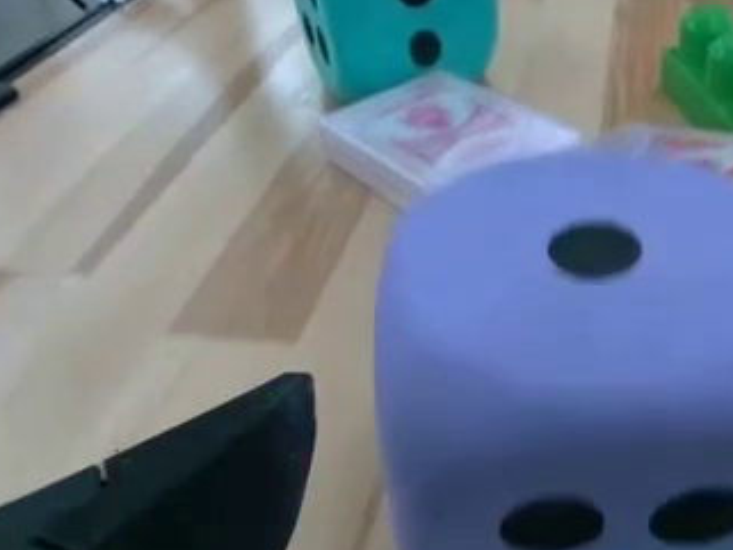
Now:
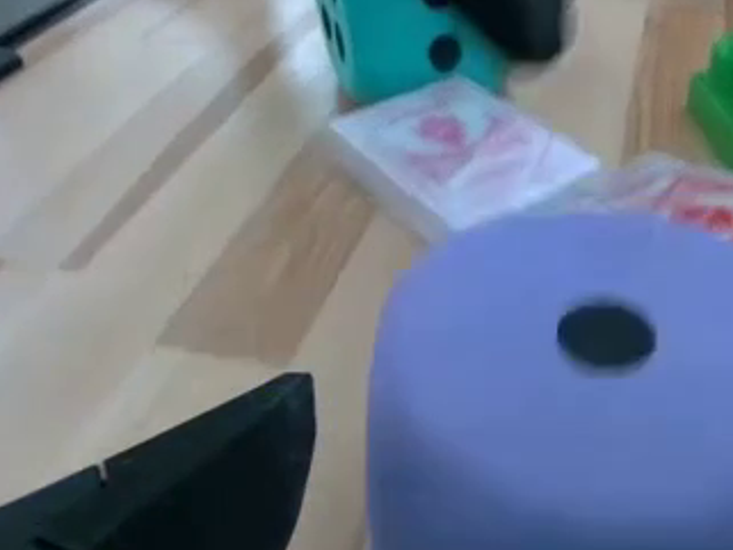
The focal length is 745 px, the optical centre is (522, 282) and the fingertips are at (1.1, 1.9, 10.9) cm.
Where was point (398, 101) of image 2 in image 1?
[384, 96]
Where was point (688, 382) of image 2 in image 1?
[674, 284]
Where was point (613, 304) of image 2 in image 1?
[601, 223]
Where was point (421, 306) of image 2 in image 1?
[418, 240]
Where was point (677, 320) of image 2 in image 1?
[662, 233]
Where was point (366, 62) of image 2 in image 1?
[351, 62]
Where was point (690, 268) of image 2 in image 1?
[673, 190]
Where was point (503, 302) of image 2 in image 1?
[496, 222]
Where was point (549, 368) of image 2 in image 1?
[540, 280]
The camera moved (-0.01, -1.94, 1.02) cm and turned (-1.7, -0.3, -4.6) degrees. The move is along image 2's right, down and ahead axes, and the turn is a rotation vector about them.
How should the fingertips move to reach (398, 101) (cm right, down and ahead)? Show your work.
Match in image 1: (384, 96)
Lens distortion: small
Without the rotation = (384, 96) rotated by (1.7, 0.3, 4.6) degrees = (403, 62)
Disparity in y = 62 - 101 = -39 px
Pixels from centre = 62 - 282 = -220 px
Depth = (focal length * move down - pixels from centre * move ahead) / disparity = (745 * (-1.94) - (-220) * 1.02) / (-39) = (-1445.3 - (-224.4)) / (-39) = -1220.9 / (-39) = 31.3 cm
Right of the camera = (x - centre x) * depth / focal length = (398 - 522) * 31.3 / 745 = -5.2 cm
Down from the camera = (y - centre y) * depth / focal length = (101 - 282) * 31.3 / 745 = -7.6 cm
From the fingertips = (right, down, depth) - fingertips = (-5.2, -7.6, 31.3) - (1.1, 1.9, 10.9) = (-6.3, -9.5, 20.4) cm
Between the fingers? no
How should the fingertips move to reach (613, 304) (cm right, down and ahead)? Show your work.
Match in image 1: (601, 223)
Lens distortion: small
Without the rotation = (601, 223) rotated by (1.7, 0.3, 4.6) degrees = (611, 207)
Disparity in y = 207 - 304 = -97 px
Pixels from centre = 207 - 282 = -75 px
Depth = (focal length * move down - pixels from centre * move ahead) / disparity = (745 * (-1.94) - (-75) * 1.02) / (-97) = (-1445.3 - (-76.5)) / (-97) = -1368.8 / (-97) = 14.1 cm
Right of the camera = (x - centre x) * depth / focal length = (613 - 522) * 14.1 / 745 = 1.7 cm
Down from the camera = (y - centre y) * depth / focal length = (304 - 282) * 14.1 / 745 = 0.4 cm
From the fingertips = (right, down, depth) - fingertips = (1.7, 0.4, 14.1) - (1.1, 1.9, 10.9) = (0.6, -1.5, 3.2) cm
Between the fingers? no
